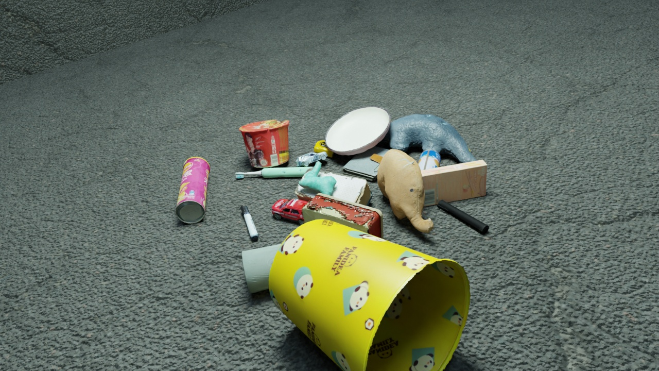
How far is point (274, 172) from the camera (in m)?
1.257
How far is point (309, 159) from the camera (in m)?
1.269
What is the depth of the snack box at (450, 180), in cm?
108.1
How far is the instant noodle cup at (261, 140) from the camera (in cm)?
130.1
